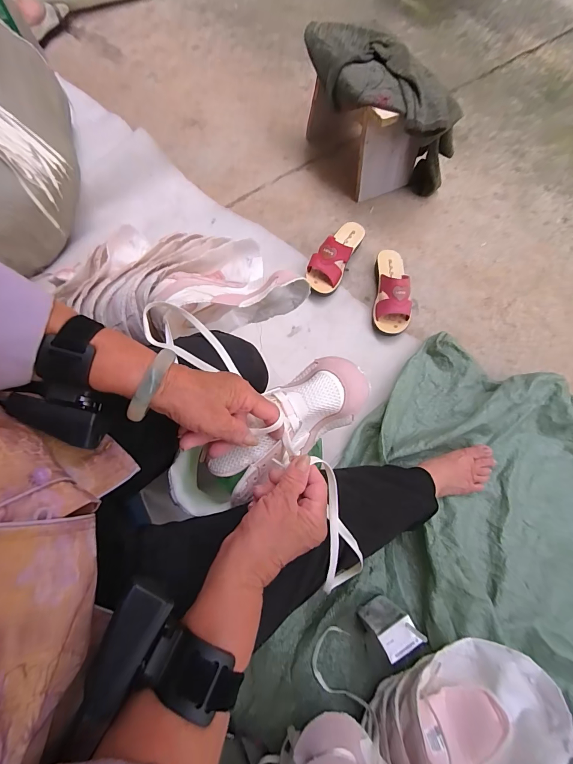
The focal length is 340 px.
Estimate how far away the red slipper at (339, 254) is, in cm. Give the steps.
Edges: (351, 221), (314, 292)
True size parallel to the image plane ≈ 19.5 cm
Size in pixels = √((351 - 314)² + (292 - 221)²) = 80 px
Depth = focal length × true size / size in pixels = 340 × 19.5 / 80 = 82.9 cm
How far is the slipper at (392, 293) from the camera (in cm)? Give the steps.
Edges: (396, 251), (390, 335)
True size parallel to the image plane ≈ 19.8 cm
Size in pixels = √((396 - 390)² + (335 - 251)²) = 84 px
Depth = focal length × true size / size in pixels = 340 × 19.8 / 84 = 80.1 cm
